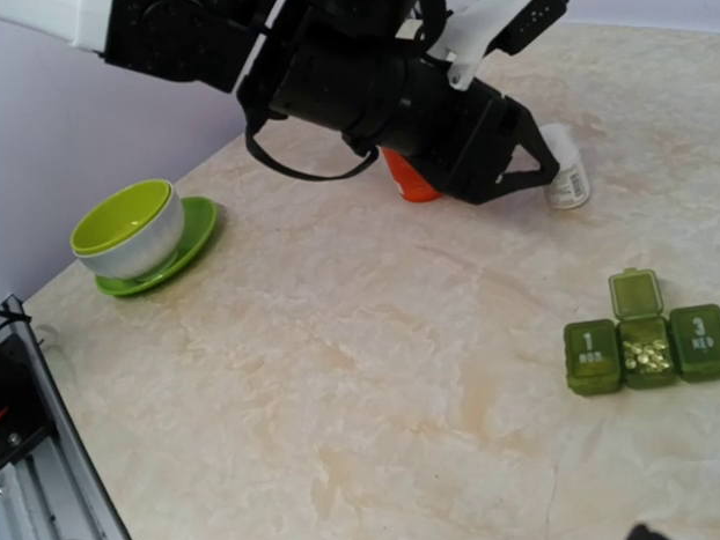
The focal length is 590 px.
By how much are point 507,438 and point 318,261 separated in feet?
0.790

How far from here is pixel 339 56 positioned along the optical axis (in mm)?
295

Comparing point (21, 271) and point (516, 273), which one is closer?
point (516, 273)

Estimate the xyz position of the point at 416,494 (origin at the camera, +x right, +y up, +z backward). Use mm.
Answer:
(31, -122, -308)

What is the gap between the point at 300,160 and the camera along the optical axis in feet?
2.166

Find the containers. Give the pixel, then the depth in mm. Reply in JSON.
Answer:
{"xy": [646, 350], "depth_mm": 297}

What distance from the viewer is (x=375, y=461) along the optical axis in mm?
333

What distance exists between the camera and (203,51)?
0.897 feet

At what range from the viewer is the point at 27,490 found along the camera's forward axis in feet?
1.362

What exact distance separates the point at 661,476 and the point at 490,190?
0.624 feet

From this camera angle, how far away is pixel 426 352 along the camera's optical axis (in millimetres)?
382

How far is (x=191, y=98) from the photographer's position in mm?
779

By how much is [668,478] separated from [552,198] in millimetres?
236

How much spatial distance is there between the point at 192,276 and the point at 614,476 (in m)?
0.416

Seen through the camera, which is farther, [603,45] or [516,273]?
[603,45]

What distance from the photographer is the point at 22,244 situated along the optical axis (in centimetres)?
69.1

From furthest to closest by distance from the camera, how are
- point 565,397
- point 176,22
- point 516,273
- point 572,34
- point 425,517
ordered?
point 572,34 → point 516,273 → point 565,397 → point 425,517 → point 176,22

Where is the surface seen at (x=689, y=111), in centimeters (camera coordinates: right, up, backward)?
(28.7, 13.8, -46.7)
